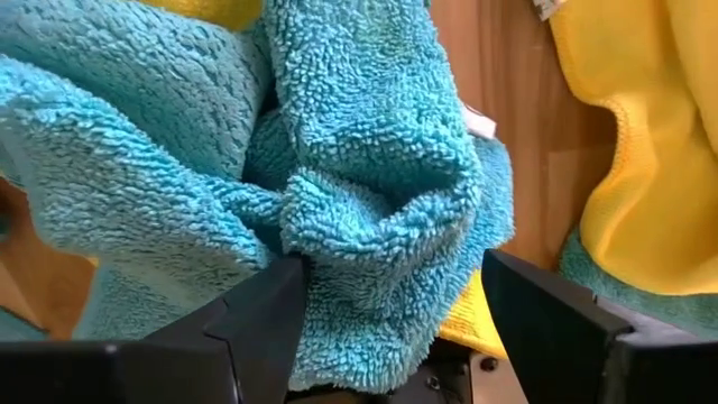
**How far left/right must the TCP travel to sit in line with the blue towel near (x=183, y=185)? Use centimeters. Reply in plain English.**
For the blue towel near (x=183, y=185): 6 cm left.

**sideways + vertical offset from gripper axis to the teal towel near (x=689, y=312)
Use centimeters. Reply in plain English.**
The offset is 15 cm right and 6 cm down.

**what correction lines the end effector up with the bright yellow microfiber towel near (x=636, y=46)? horizontal and vertical
Use centimeters. Reply in plain English.**
Just 10 cm right and 6 cm up.

**how far ahead along the gripper direction is the bright yellow microfiber towel near (x=636, y=46)
Use centimeters. Reply in plain English.**
Still 6 cm.

**Give the along-axis distance from the fingertip plane to the teal towel near (x=689, y=312). Use centimeters. Reply in plain English.**
5 cm.

